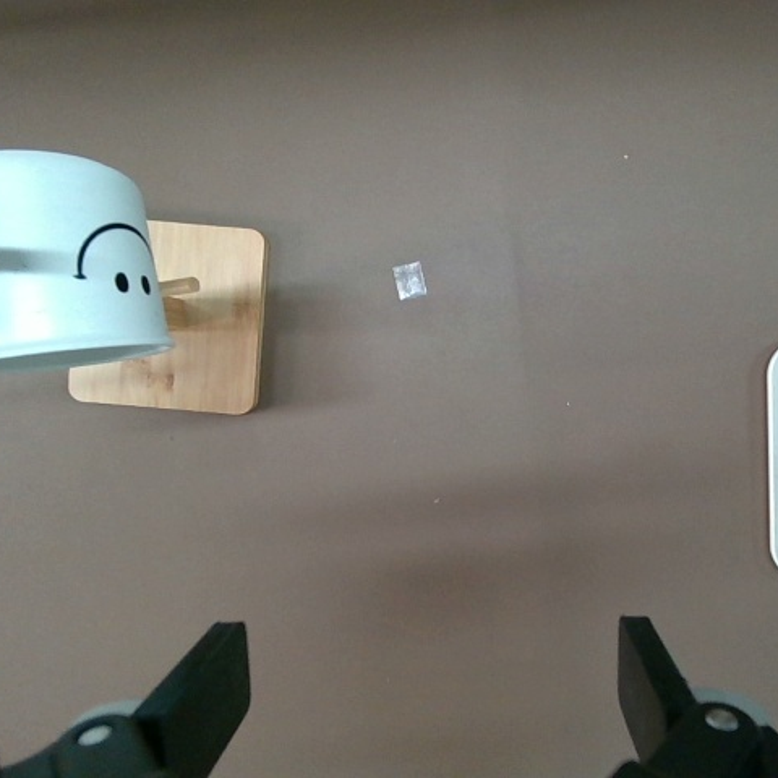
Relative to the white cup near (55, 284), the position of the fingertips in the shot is lower.
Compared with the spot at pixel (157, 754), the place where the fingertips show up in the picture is higher.
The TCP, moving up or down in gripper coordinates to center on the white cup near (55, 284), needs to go 10.1 cm up.
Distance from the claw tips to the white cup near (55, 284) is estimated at 22.8 cm.
